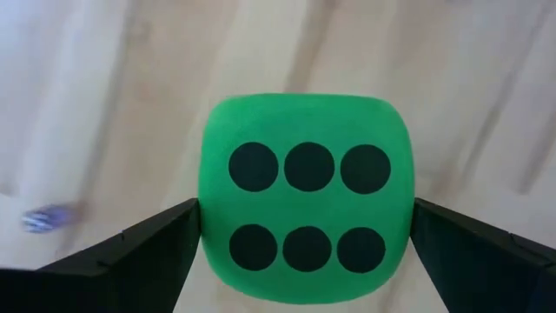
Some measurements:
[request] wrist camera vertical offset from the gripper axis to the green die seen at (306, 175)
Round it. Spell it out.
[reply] up: two centimetres
